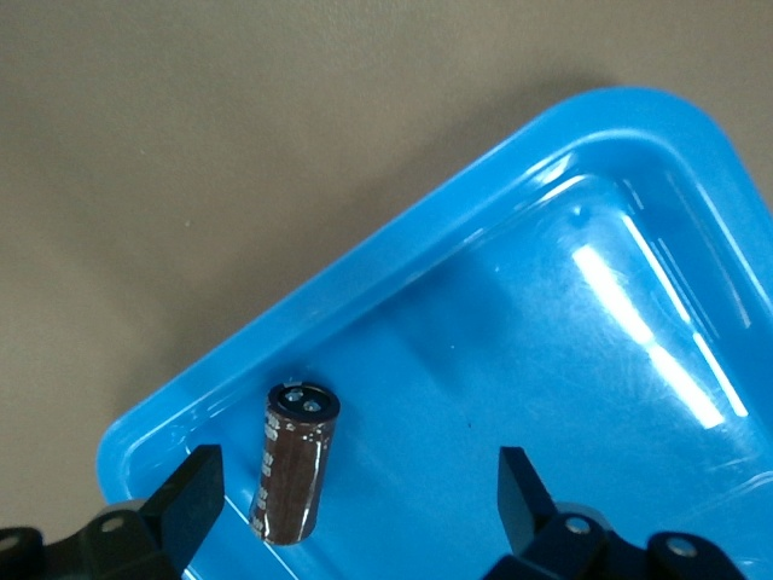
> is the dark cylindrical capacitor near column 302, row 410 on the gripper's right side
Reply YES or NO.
NO.
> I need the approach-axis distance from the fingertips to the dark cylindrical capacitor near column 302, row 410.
About 19 millimeters, forward only.
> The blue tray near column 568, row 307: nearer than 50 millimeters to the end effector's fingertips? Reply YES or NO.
NO.
